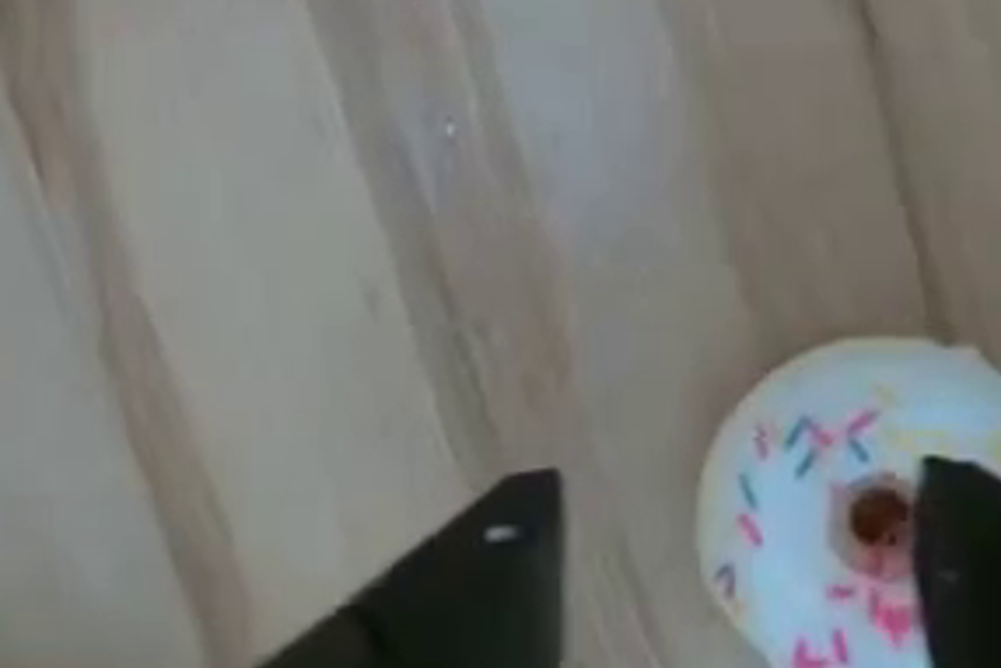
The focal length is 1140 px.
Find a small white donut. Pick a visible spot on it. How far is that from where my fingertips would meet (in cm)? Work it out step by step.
Where the fingertips would meet: pixel (729, 492), depth ≈ 11.0 cm
Small white donut: pixel (869, 407), depth ≈ 14.9 cm
Ahead = object depth − fingertip depth = 14.9 − 11.0 = 3.9 cm
Right of the fingertips ≈ 2.2 cm
Down from the fingertips ≈ -0.4 cm
Distance = √(ahead² + right² + down²) = √(3.9² + 2.2² + (-0.4)²) = 4.5 cm
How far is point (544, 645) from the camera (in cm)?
9.2
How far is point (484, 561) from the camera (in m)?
0.08
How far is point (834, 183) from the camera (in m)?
0.16
